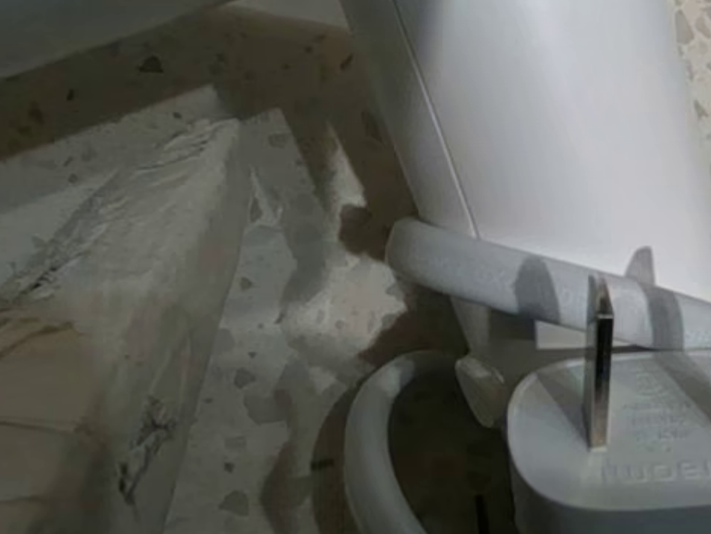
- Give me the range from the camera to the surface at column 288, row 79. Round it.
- Maybe 13 cm.
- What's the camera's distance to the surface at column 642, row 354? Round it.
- Estimated at 10 cm.
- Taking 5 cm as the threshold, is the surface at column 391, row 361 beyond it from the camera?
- yep
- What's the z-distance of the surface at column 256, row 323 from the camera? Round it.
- It's 13 cm away.
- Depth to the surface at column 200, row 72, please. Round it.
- Estimated at 12 cm.
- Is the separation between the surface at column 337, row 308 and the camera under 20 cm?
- yep
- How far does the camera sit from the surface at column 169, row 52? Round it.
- 12 cm, roughly.
